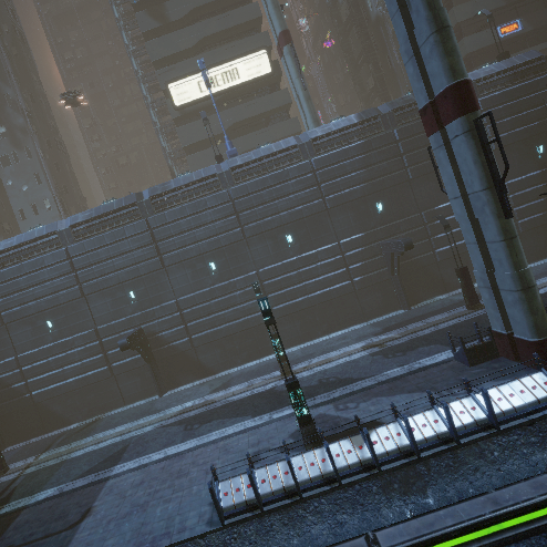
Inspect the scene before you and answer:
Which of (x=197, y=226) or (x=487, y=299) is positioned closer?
(x=487, y=299)

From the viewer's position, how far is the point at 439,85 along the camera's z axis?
498 inches

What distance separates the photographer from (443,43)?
39.5ft

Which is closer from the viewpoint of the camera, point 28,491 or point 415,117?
point 28,491

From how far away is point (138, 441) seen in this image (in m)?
17.8

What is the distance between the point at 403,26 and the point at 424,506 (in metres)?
15.7

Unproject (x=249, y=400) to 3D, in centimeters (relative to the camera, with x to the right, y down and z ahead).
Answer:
(-134, 660, 1856)

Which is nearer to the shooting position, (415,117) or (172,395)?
(172,395)

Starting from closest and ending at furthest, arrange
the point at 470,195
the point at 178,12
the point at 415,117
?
the point at 470,195 < the point at 415,117 < the point at 178,12

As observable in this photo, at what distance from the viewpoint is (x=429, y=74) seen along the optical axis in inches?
508

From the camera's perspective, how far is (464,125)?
12.3m

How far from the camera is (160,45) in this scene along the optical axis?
112 feet

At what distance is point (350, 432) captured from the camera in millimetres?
13033

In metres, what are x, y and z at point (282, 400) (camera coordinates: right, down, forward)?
(0.36, 6.11, 17.34)

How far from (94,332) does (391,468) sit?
814 inches

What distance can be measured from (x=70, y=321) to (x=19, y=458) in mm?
8792

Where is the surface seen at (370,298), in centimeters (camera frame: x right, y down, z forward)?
(664, 171, 2565)

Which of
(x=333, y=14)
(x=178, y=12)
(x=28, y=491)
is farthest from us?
(x=333, y=14)

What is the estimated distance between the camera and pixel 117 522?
1190 cm

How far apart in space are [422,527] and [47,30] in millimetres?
85787

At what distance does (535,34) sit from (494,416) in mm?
40993

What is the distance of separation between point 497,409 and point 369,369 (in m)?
6.82

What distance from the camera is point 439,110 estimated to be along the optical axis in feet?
42.8
